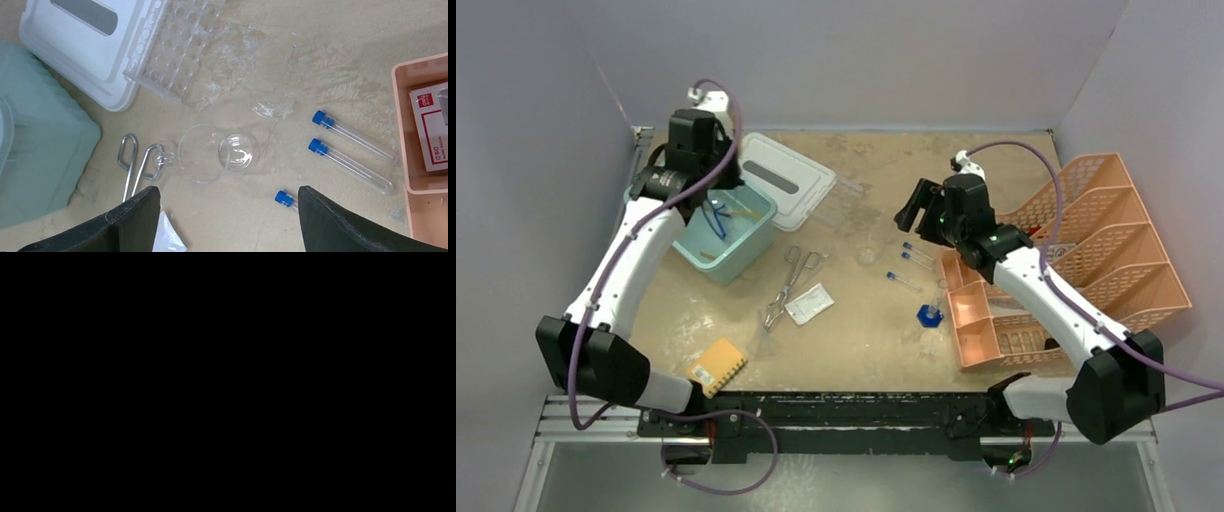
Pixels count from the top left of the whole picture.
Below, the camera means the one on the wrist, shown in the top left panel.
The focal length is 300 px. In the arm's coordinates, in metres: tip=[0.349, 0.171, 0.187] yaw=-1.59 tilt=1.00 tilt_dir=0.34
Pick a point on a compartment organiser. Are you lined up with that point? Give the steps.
Compartment organiser: at (435, 219)
Spot straight below the gripper: (311, 177)
Offset right in the picture ≈ 0.106 m
Offset up in the picture ≈ -0.033 m
Picture right, in the arm's axes = (cos(yaw), sin(yaw)) = (cos(-1.59), sin(-1.59)) = (-0.019, -1.000)
Picture up, in the arm's axes = (-sin(yaw), cos(yaw)) = (1.000, -0.019)
Move = offset right × picture right + offset up × picture up = 0.106 × (-0.019, -1.000) + (-0.033) × (1.000, -0.019) = (-0.035, -0.105) m
New position = tip + move = (0.349, 0.171) + (-0.035, -0.105) = (0.314, 0.066) m
Length of the move = √((-0.035)² + (-0.105)²) = 0.111 m
Lined up (within 0.02 m)? 0.111 ≥ 0.02, so no
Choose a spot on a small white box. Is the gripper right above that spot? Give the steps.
Small white box: at (445, 126)
Spot straight below the gripper: (311, 177)
Offset right in the picture ≈ 0.112 m
Offset up in the picture ≈ 0.044 m
Picture right, in the arm's axes = (cos(yaw), sin(yaw)) = (cos(-1.59), sin(-1.59)) = (-0.019, -1.000)
Picture up, in the arm's axes = (-sin(yaw), cos(yaw)) = (1.000, -0.019)
Move = offset right × picture right + offset up × picture up = 0.112 × (-0.019, -1.000) + 0.044 × (1.000, -0.019) = (0.042, -0.113) m
New position = tip + move = (0.349, 0.171) + (0.042, -0.113) = (0.391, 0.058) m
Length of the move = √(0.042² + (-0.113)²) = 0.121 m
Lined up (within 0.02 m)? 0.121 ≥ 0.02, so no
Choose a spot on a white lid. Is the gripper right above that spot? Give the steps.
White lid: at (72, 34)
Spot straight below the gripper: (311, 177)
Offset right in the picture ≈ -0.347 m
Offset up in the picture ≈ 0.210 m
Picture right, in the arm's axes = (cos(yaw), sin(yaw)) = (cos(-1.59), sin(-1.59)) = (-0.019, -1.000)
Picture up, in the arm's axes = (-sin(yaw), cos(yaw)) = (1.000, -0.019)
Move = offset right × picture right + offset up × picture up = -0.347 × (-0.019, -1.000) + 0.210 × (1.000, -0.019) = (0.217, 0.343) m
New position = tip + move = (0.349, 0.171) + (0.217, 0.343) = (0.566, 0.514) m
Length of the move = √(0.217² + 0.343²) = 0.406 m
Lined up (within 0.02 m)? 0.406 ≥ 0.02, so no
